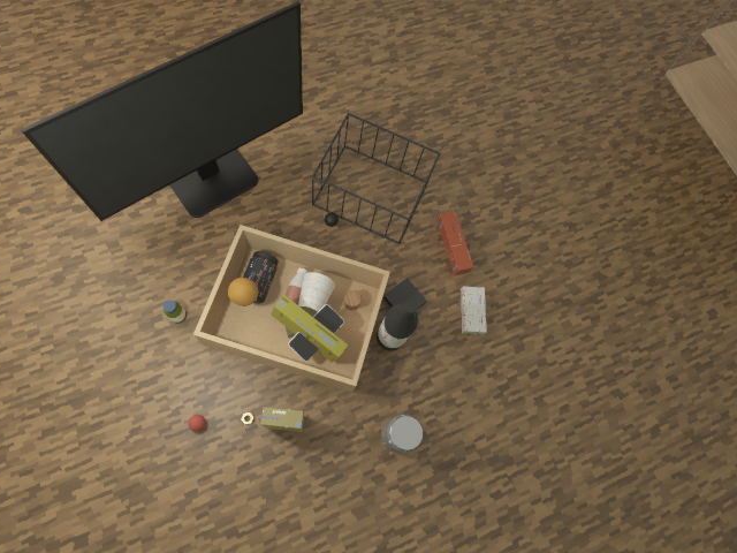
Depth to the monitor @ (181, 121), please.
Approx. 3.8ft

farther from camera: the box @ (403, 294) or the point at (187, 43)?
The point at (187, 43)

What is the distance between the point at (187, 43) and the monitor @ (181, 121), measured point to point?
Approx. 1.9ft

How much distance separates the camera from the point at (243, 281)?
Approx. 4.0ft

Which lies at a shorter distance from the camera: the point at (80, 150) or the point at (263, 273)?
The point at (80, 150)

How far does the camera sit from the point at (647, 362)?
Approx. 4.6ft

